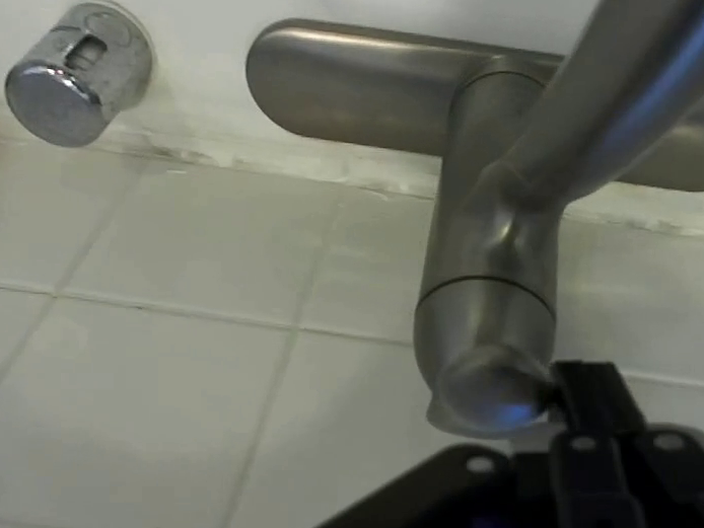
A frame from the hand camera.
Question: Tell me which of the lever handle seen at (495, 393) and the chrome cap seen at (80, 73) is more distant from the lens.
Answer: the chrome cap

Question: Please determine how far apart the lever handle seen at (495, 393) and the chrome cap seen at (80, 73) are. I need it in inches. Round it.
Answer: about 9 in

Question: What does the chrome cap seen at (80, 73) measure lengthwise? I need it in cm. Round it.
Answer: about 8 cm

